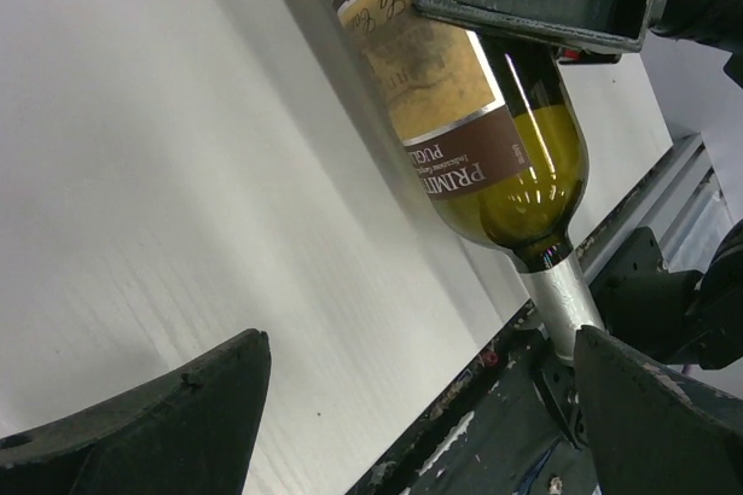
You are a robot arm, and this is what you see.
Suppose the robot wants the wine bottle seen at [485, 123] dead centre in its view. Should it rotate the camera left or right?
right
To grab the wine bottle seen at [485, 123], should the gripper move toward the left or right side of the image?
right
